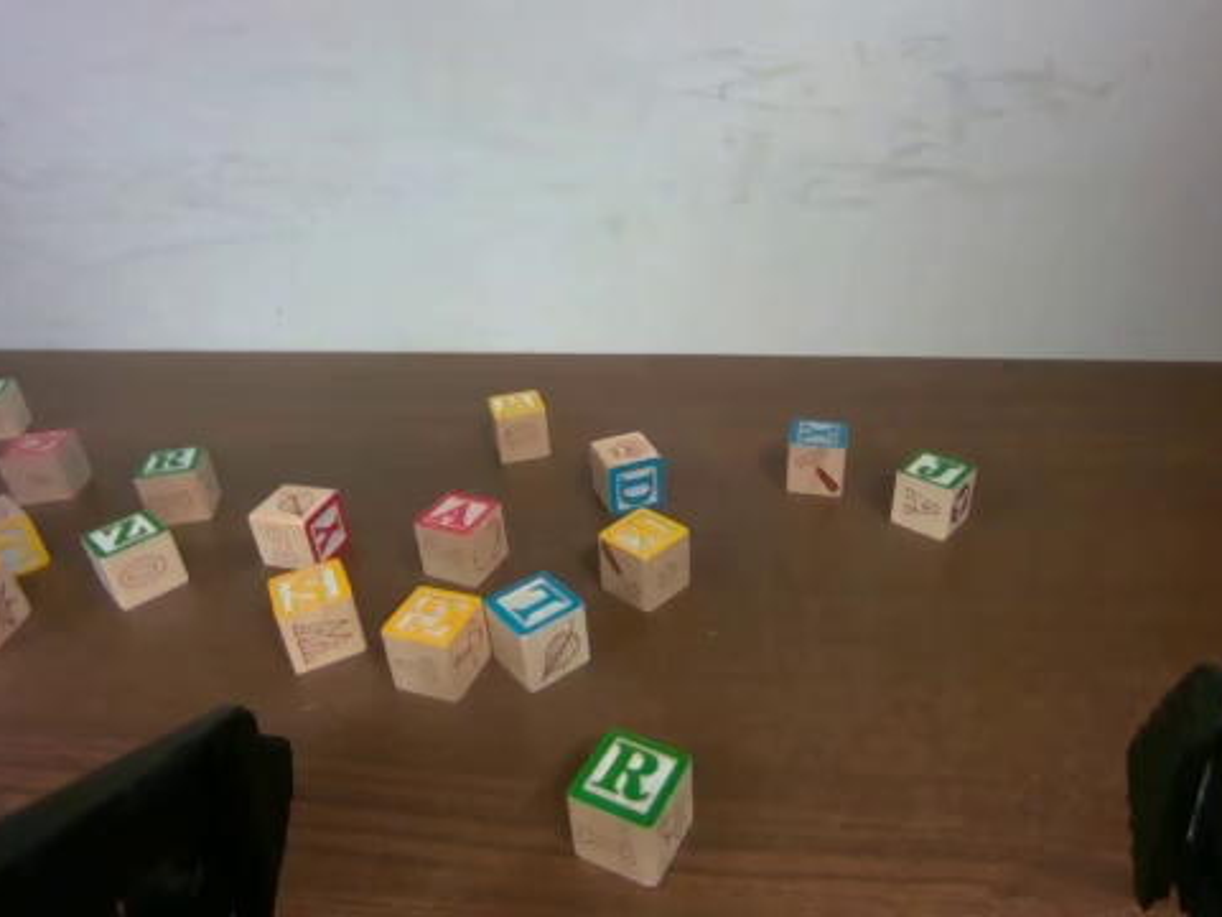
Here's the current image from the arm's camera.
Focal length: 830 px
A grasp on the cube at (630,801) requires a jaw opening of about 4.0cm.
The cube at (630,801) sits 25.1cm from the camera.
